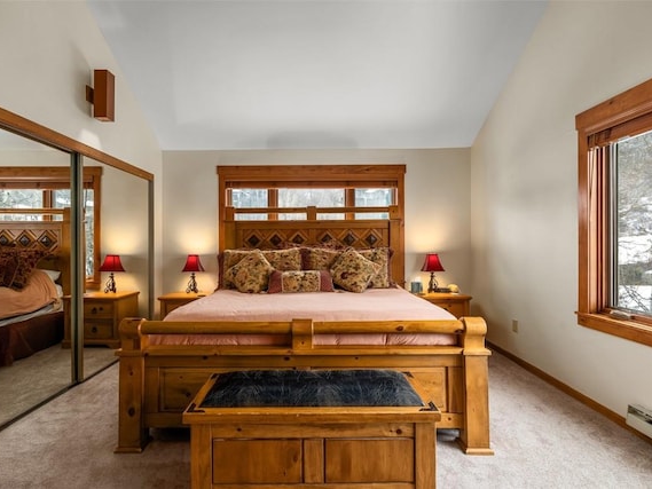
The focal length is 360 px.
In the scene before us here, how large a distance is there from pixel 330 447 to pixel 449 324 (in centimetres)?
94

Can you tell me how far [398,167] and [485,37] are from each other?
1579mm

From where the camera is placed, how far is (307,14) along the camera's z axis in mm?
3099

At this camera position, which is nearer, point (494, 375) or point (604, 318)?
point (604, 318)

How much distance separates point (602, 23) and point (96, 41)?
12.9 feet

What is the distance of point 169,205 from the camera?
4405 mm

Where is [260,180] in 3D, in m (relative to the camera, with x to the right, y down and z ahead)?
(-0.80, -0.78, 4.44)

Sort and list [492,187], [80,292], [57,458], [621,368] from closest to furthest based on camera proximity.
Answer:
[57,458], [621,368], [80,292], [492,187]

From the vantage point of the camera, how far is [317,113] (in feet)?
13.3

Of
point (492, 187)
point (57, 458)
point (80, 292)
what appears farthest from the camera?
point (492, 187)

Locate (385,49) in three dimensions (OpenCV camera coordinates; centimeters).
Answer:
(55, -182, 339)

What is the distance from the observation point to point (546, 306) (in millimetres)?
3085

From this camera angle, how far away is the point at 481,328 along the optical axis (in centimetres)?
203

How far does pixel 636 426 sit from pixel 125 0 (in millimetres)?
4747

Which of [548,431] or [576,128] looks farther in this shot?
[576,128]

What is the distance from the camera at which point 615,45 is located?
7.80ft

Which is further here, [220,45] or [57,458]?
[220,45]

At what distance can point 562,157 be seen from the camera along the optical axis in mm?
2910

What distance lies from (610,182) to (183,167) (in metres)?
4.21

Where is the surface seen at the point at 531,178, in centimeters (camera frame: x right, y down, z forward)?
(186, -60, 330)

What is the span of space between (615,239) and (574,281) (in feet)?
1.31

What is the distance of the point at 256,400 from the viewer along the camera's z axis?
1589 millimetres

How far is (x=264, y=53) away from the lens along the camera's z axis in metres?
3.40
